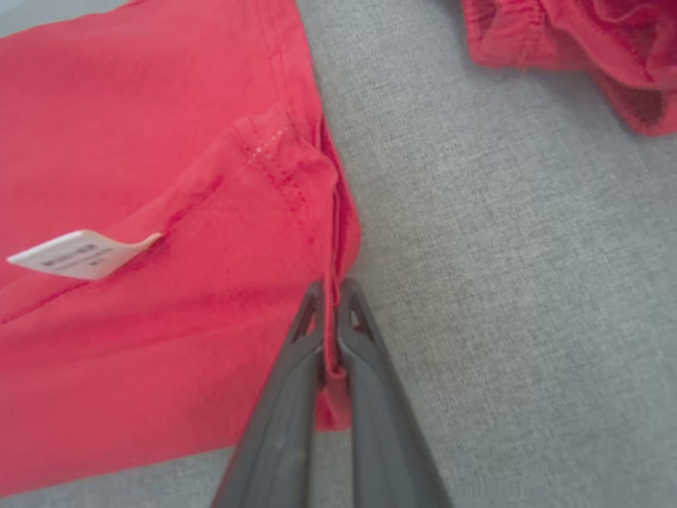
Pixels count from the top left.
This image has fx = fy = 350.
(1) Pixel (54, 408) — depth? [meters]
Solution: Roughly 0.134 meters.
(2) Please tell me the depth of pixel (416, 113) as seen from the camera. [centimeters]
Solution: It's 14.5 centimeters away.
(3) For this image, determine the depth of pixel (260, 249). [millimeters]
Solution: Roughly 135 millimeters from the viewpoint.
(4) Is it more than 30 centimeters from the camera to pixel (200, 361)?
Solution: No
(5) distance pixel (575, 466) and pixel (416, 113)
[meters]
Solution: That's roughly 0.139 meters.
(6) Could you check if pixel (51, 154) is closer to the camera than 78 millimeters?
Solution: No
